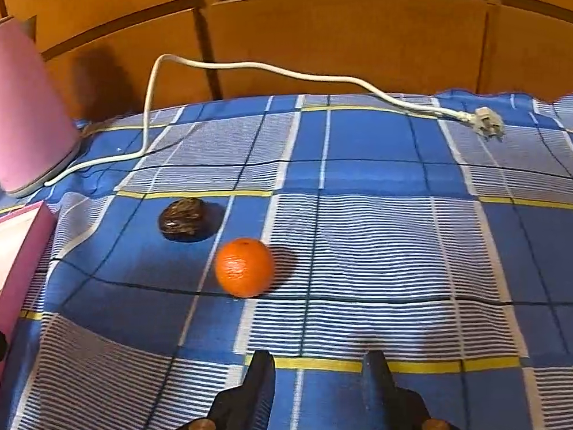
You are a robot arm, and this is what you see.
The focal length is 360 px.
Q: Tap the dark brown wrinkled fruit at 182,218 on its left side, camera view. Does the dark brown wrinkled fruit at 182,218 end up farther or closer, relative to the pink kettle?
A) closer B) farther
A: B
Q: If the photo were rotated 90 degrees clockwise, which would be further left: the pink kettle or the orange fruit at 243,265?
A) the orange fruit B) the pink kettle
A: A
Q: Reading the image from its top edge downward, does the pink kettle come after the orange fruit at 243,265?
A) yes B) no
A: B
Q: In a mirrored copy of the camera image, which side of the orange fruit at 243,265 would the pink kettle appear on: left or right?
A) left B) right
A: B
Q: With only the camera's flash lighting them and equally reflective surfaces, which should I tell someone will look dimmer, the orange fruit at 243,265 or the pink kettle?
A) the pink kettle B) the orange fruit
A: A
